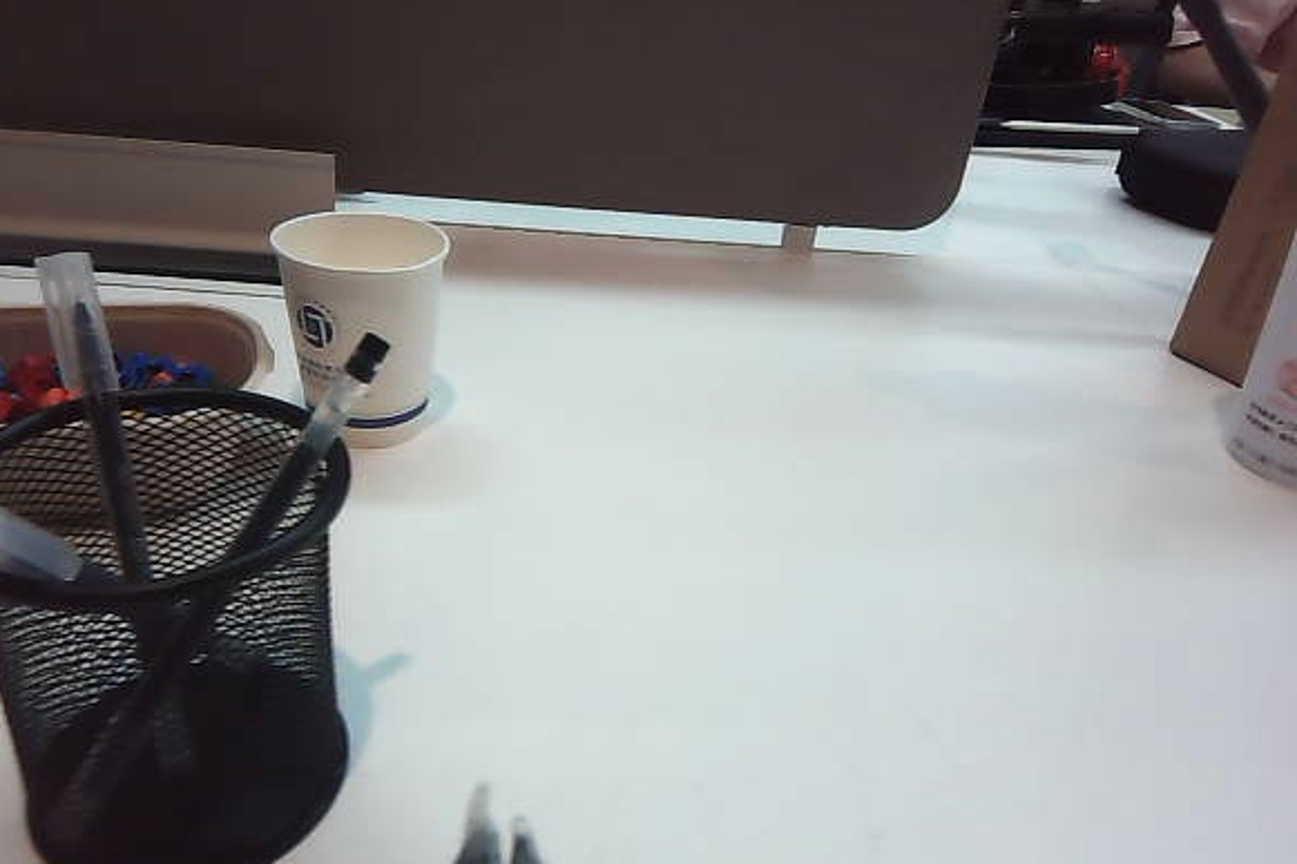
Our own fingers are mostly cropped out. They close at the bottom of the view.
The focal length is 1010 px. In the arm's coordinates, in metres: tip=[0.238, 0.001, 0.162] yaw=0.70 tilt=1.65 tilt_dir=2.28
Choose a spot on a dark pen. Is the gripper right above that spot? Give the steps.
Dark pen: pixel (277, 498)
Going straight down, the gripper lands: below the image
Offset right in the image ≈ -0.069 m
Offset up in the image ≈ 0.145 m
Image right, in the arm's axes = (cos(yaw), sin(yaw)) = (cos(0.70), sin(0.70)) = (0.765, 0.644)
Image up, in the arm's axes = (-sin(yaw), cos(yaw)) = (-0.644, 0.765)
Move = offset right * image right + offset up * image up = -0.069 * (0.765, 0.644) + 0.145 * (-0.644, 0.765) = (-0.146, 0.066) m
New position = tip + move = (0.238, 0.001) + (-0.146, 0.066) = (0.092, 0.067) m
Length of the move = sqrt((-0.146)^2 + 0.066^2) = 0.160 m
Lined up (within 0.02 m)? 0.160 >= 0.02, so no
